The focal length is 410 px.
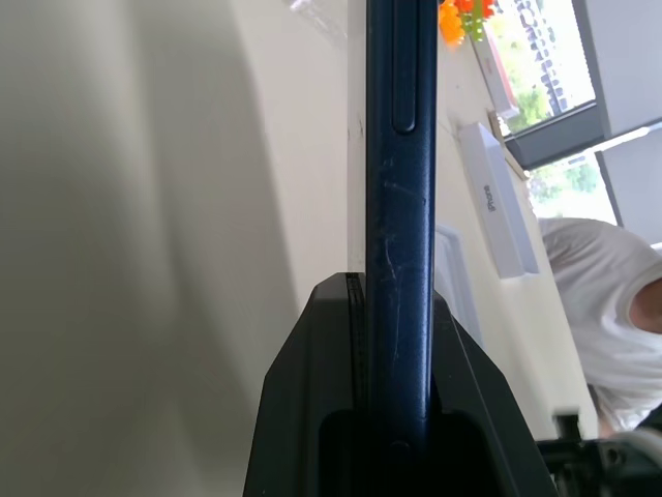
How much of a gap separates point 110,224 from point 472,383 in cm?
9.1

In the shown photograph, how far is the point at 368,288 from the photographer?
6.0cm

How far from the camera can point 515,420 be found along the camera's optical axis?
62mm

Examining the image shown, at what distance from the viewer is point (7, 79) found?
0.301 ft

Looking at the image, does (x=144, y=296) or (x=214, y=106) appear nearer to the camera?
(x=144, y=296)

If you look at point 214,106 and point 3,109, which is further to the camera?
point 214,106

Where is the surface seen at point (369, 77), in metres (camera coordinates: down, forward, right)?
(-0.026, 0.060, 0.006)

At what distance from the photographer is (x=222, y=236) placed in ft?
0.427

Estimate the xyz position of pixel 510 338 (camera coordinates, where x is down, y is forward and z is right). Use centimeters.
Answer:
(7.8, 36.9, 16.4)

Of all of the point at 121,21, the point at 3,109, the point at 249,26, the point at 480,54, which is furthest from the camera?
the point at 480,54

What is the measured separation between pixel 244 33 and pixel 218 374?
14.1 centimetres

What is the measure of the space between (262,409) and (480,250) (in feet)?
1.146

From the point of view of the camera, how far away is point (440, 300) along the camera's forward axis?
83mm

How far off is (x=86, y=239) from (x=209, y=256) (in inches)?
1.39

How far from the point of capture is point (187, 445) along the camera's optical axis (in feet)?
0.331

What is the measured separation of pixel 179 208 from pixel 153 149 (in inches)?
0.74

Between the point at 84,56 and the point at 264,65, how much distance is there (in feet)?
0.273

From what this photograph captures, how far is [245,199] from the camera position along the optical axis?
14.4cm

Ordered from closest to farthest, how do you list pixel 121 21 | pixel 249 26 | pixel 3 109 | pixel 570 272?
1. pixel 3 109
2. pixel 121 21
3. pixel 249 26
4. pixel 570 272

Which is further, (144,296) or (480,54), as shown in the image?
(480,54)

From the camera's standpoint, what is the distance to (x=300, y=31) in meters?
0.213

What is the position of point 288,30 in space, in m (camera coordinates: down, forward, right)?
(-0.112, 0.203, -0.021)

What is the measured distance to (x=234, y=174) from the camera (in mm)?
143
